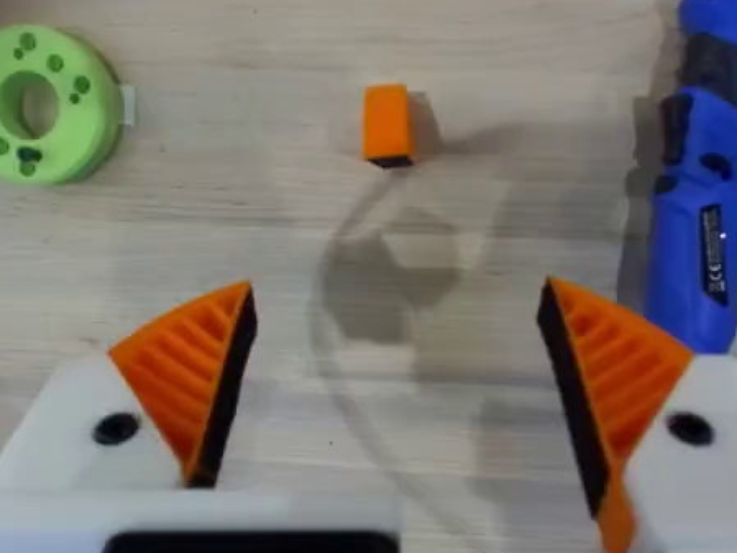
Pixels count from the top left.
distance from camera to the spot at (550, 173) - 33.6 cm
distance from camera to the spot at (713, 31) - 28.8 cm
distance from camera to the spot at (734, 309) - 29.7 cm
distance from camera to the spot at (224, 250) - 36.2 cm
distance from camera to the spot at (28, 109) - 35.9 cm
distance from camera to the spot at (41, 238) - 37.3 cm
